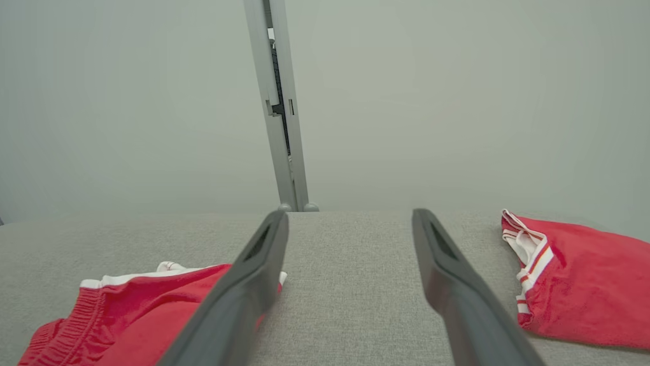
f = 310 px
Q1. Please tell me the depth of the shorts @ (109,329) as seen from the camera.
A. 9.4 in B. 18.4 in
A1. A.

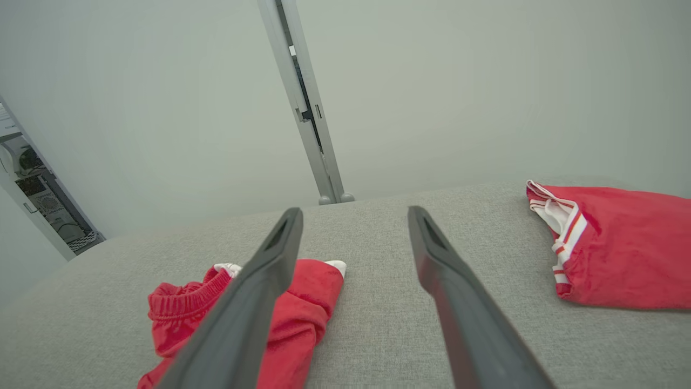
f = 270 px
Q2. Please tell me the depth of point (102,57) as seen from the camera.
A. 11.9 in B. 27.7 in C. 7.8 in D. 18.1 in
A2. B.

